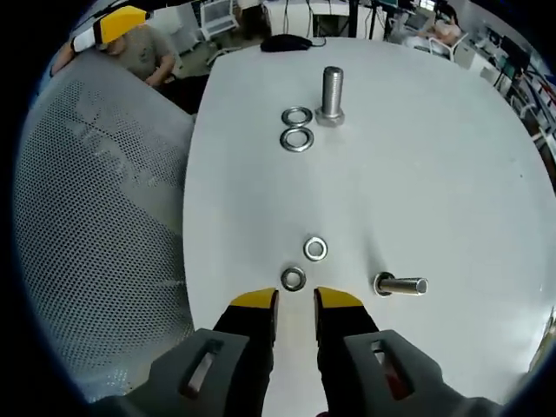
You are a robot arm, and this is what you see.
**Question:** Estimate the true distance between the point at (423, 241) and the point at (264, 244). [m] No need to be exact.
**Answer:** 0.14 m

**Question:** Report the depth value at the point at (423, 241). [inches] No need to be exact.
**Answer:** 5 in

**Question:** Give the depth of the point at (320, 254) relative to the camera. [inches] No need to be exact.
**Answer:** 6 in

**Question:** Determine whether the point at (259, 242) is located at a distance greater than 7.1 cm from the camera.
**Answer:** Yes

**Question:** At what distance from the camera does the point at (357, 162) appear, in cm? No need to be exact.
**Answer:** 17 cm

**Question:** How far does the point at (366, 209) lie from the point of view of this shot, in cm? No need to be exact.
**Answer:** 15 cm

